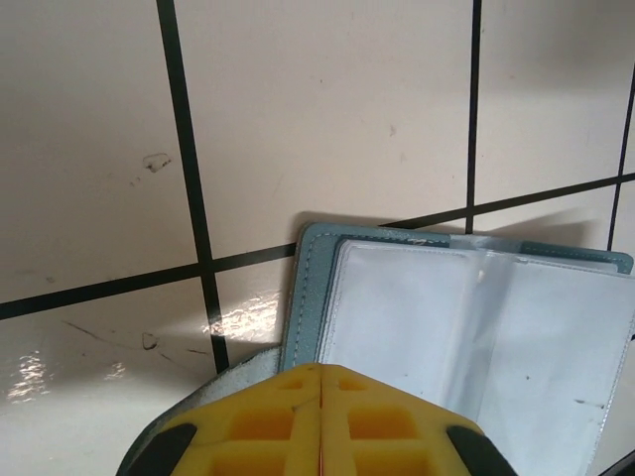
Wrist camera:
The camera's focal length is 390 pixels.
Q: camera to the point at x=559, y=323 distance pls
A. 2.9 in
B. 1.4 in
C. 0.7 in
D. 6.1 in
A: D
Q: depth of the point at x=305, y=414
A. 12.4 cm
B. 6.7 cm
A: B
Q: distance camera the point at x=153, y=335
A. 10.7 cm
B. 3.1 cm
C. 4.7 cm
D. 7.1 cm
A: A
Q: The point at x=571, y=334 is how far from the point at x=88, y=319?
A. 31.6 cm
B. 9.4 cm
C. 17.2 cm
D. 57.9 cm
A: C
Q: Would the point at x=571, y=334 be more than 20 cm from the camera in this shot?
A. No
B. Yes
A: A
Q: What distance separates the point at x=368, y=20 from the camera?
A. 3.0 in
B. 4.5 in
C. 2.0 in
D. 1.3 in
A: B
